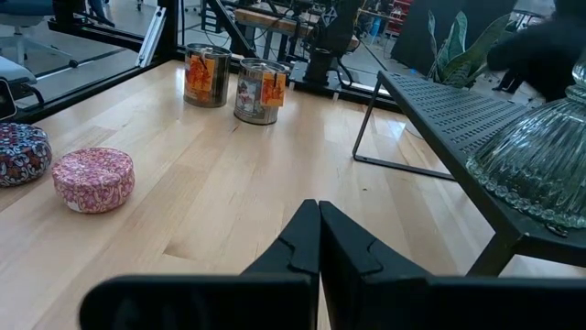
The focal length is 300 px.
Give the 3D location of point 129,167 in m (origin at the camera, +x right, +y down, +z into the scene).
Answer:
(-0.148, 0.002, 0.271)

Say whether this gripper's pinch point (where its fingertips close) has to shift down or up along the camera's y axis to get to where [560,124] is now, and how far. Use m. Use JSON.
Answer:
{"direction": "up", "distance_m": 0.041}

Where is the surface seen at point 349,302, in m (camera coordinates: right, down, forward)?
(0.013, 0.031, 0.067)

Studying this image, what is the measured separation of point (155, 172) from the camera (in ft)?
1.09

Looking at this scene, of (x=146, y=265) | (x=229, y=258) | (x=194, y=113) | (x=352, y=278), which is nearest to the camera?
(x=352, y=278)

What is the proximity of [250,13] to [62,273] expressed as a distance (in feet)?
5.95

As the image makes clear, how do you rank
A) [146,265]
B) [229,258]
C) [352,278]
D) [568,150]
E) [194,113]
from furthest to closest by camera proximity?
[194,113] → [229,258] → [146,265] → [568,150] → [352,278]

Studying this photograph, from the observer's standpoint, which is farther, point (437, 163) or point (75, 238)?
point (437, 163)

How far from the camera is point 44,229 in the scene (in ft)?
0.78

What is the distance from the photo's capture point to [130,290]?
34 mm

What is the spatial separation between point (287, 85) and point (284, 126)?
23.7 centimetres

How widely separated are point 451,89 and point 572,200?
0.931 feet

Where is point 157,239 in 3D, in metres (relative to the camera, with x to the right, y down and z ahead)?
(-0.116, 0.064, 0.255)

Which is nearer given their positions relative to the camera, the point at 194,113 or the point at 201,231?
the point at 201,231

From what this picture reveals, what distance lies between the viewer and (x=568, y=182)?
0.510ft

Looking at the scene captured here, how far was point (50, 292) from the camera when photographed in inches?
7.82

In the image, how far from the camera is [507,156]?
176 mm

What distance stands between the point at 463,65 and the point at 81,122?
622mm

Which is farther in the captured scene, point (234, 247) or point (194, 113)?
point (194, 113)

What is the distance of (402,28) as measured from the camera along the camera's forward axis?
3642 mm

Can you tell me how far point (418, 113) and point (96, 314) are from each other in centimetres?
28.8

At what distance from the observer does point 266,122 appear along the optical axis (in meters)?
0.50

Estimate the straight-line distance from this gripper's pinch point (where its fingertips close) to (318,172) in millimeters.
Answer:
300

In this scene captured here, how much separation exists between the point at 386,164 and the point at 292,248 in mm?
428

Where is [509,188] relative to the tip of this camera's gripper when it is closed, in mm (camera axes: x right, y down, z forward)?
(113, -6, 59)

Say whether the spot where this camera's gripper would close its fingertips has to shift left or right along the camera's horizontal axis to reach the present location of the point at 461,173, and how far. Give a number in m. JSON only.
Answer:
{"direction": "right", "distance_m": 0.100}

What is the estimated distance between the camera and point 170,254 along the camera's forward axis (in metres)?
0.24
